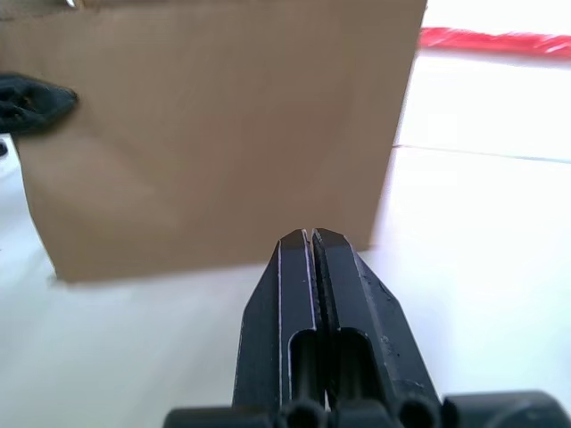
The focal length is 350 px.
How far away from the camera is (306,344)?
6.1 centimetres

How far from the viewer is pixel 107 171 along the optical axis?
0.183 meters

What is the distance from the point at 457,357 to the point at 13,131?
0.236 metres

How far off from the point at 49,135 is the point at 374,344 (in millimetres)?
181

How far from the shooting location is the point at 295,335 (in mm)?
61

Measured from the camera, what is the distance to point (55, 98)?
0.520 ft

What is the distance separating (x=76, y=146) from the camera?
0.174 metres

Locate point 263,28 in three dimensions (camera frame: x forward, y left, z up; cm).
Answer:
(14.5, 0.7, 7.7)

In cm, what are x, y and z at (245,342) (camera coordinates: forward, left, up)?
(6.3, 0.6, -2.3)

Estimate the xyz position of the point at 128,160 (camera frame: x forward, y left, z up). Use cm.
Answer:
(18.0, 7.8, 2.7)

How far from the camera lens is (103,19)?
0.149m

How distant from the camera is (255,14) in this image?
14.3 cm

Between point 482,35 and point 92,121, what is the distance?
39.8 centimetres

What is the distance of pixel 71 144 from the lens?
0.173 m

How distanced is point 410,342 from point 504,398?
0.60 inches

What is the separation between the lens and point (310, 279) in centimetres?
7.2
